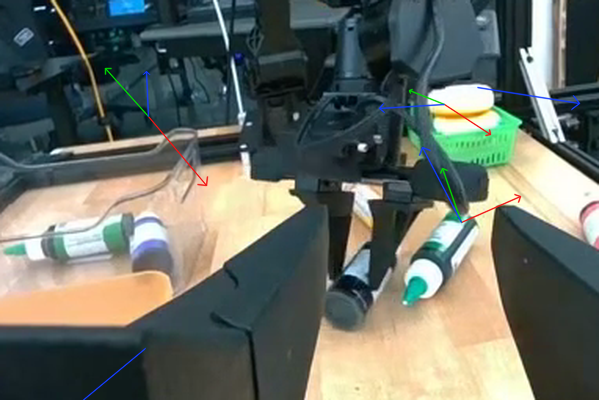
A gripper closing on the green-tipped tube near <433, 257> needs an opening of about 0.034 m.
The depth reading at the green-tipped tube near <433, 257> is 0.407 m.
